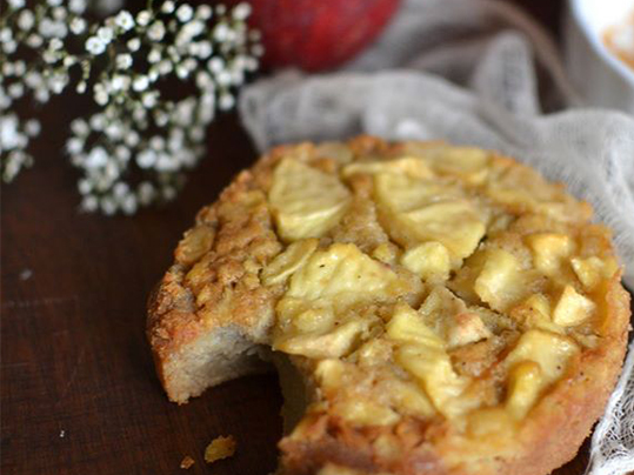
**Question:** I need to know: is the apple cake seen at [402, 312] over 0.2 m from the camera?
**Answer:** Yes

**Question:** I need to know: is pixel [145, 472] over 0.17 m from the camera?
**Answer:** Yes

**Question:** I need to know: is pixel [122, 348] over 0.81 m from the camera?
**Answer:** No

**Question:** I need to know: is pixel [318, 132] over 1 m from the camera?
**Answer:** No

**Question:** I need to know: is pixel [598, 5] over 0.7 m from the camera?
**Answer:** No

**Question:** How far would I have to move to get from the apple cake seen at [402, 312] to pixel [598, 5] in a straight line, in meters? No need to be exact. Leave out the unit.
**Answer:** 0.17

